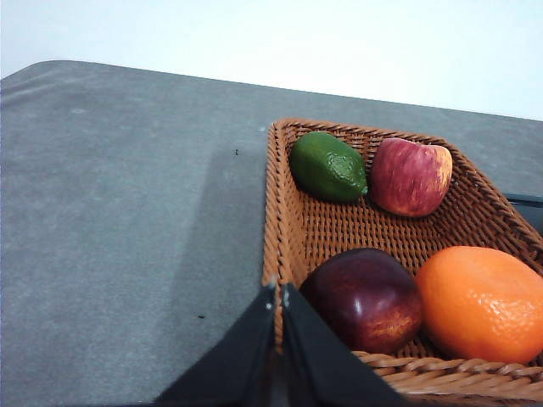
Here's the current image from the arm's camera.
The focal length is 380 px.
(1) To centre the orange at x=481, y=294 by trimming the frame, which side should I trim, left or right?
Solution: left
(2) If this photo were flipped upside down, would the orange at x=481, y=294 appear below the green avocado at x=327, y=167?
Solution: no
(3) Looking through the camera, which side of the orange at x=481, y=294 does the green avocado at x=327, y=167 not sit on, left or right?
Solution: right
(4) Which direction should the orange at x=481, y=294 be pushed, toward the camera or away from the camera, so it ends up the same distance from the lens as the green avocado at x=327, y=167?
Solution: away from the camera
